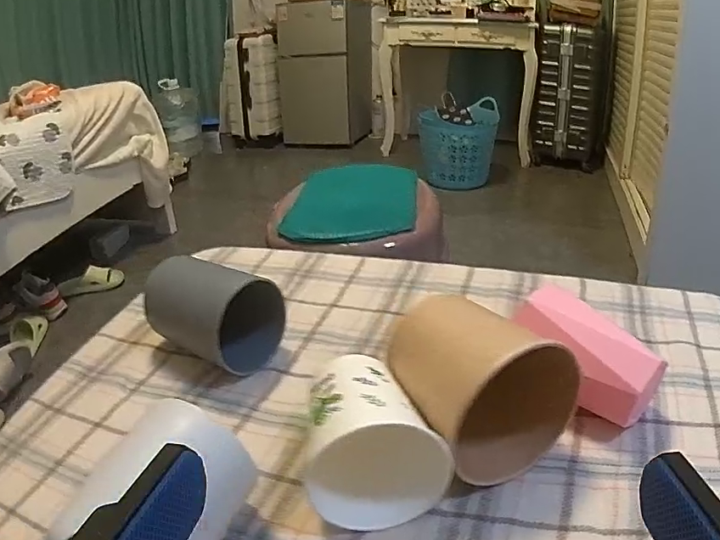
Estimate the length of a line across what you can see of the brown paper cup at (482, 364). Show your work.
Physical size ~ 11.1 cm
Opposite edges: (439, 296), (541, 455)
Size in pixels = sqrt((541 - 439)**2 + (455 - 296)**2) = 189 px
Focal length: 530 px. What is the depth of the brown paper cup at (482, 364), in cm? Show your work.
Distance = focal length * physical size / size in pixels = 530 * 11.1 / 189 = 31.1 cm
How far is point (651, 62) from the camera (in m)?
1.561
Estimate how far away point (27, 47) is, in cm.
215.2
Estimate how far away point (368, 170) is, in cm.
89.1
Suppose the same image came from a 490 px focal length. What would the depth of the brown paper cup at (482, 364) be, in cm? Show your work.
Distance = focal length * physical size / size in pixels = 490 * 11.1 / 189 = 28.8 cm
